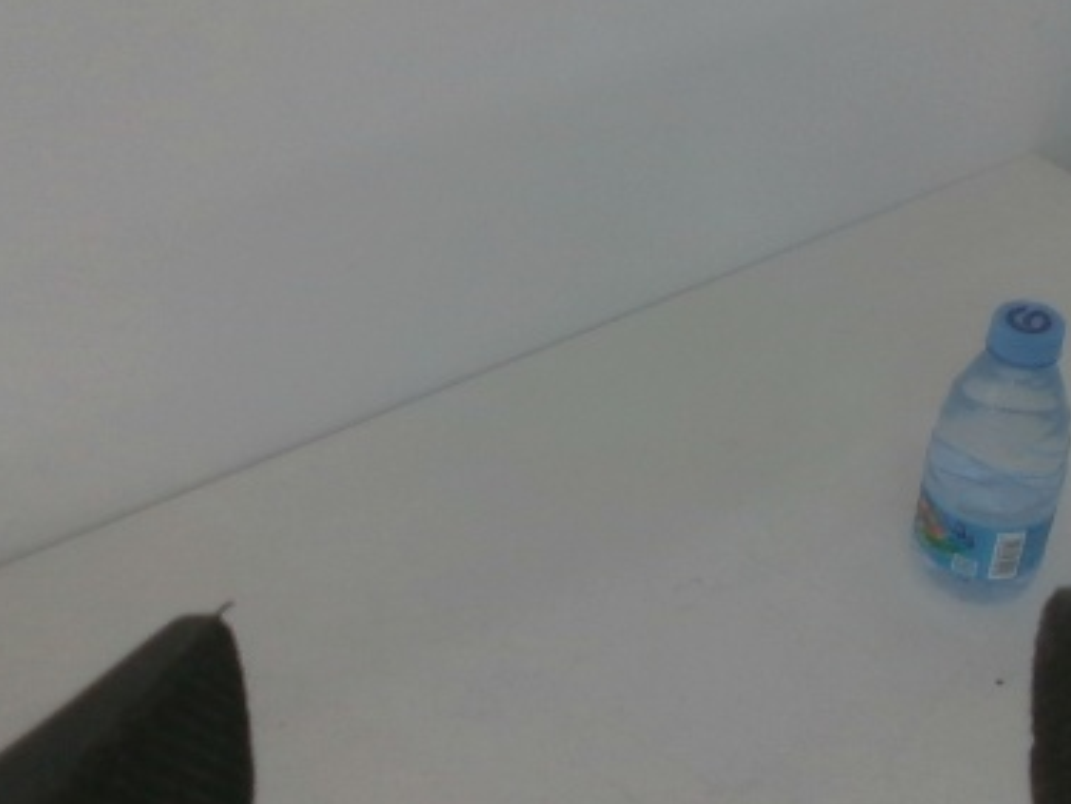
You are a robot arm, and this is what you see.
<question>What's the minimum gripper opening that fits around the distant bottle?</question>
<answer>Measured across, the distant bottle comes to 6.1 centimeters.</answer>
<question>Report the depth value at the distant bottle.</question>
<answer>From the viewpoint of this photo, the distant bottle is 57.4 centimeters away.</answer>
